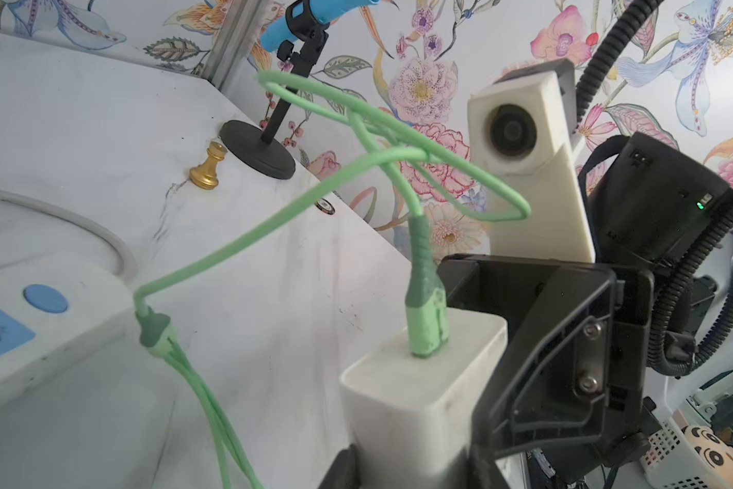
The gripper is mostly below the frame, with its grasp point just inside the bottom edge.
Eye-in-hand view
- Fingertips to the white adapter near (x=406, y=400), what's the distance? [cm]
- approx. 3.0 centimetres
